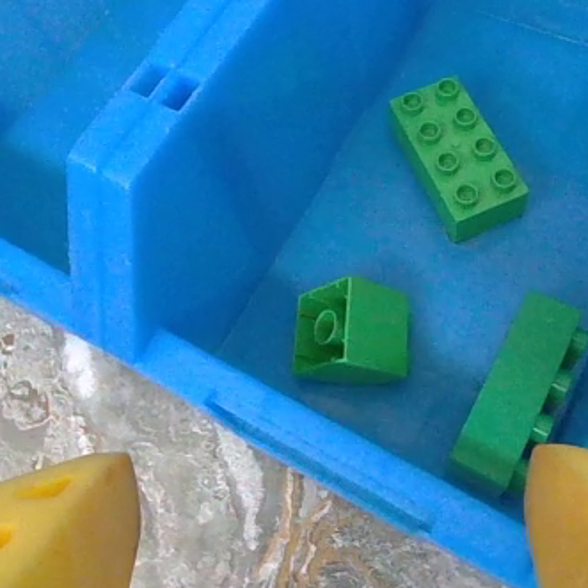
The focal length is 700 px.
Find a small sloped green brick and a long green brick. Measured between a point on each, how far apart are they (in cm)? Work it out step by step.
Small sloped green brick: pixel (350, 331), depth ≈ 23.7 cm
Long green brick: pixel (523, 389), depth ≈ 22.0 cm
Difference across the image ≈ 5.6 cm
Depth difference = 23.7 − 22.0 = 1.7 cm
Straight-line distance = √(difference across the image² + depth difference²) = √(5.6² + 1.7²) = 5.9 cm
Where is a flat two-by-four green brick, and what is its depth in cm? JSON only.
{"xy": [459, 157], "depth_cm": 27.6}
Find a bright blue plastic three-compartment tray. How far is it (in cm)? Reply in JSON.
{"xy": [164, 132], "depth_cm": 18.7}
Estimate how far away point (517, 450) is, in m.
0.212
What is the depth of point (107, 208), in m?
0.189
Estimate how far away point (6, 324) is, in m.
0.291
